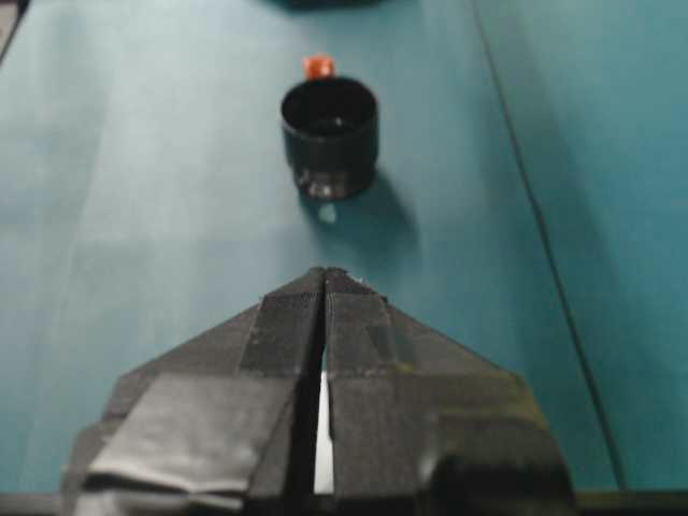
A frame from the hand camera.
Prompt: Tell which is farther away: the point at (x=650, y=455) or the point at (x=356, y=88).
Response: point at (x=356, y=88)

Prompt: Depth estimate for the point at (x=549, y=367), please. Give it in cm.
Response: 41.6

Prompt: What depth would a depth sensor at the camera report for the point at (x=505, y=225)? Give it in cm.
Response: 49.0

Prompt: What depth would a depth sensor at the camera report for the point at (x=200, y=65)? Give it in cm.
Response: 62.5

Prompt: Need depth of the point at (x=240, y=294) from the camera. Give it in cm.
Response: 45.7

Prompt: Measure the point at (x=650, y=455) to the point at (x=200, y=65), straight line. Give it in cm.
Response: 50.1

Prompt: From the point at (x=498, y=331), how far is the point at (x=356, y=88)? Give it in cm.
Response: 21.1

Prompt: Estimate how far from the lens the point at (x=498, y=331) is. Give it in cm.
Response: 43.3

